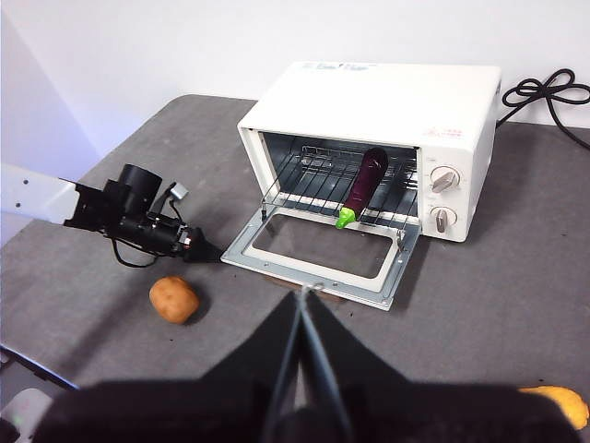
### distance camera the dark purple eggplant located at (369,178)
Looks like 25.4 inches.

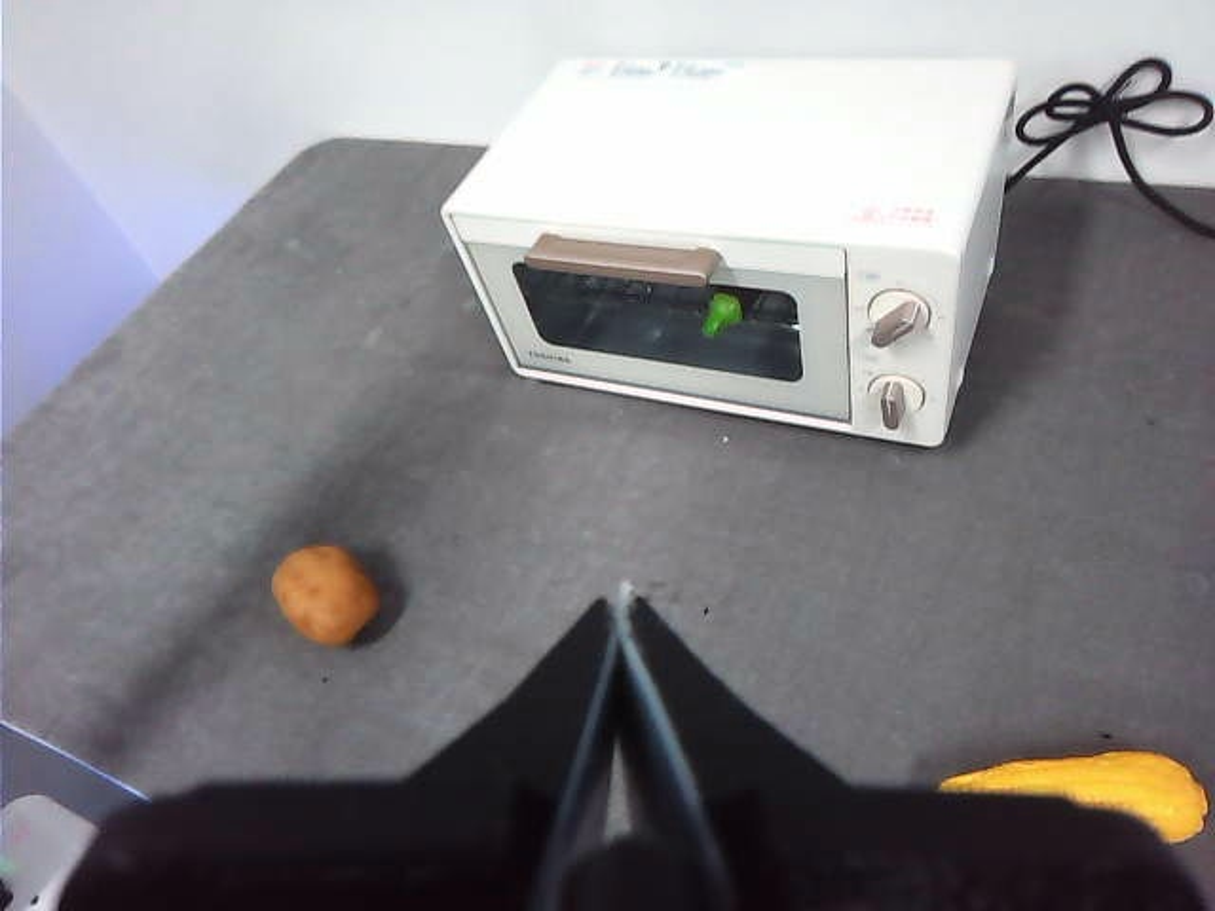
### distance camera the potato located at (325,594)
Looks like 23.9 inches.

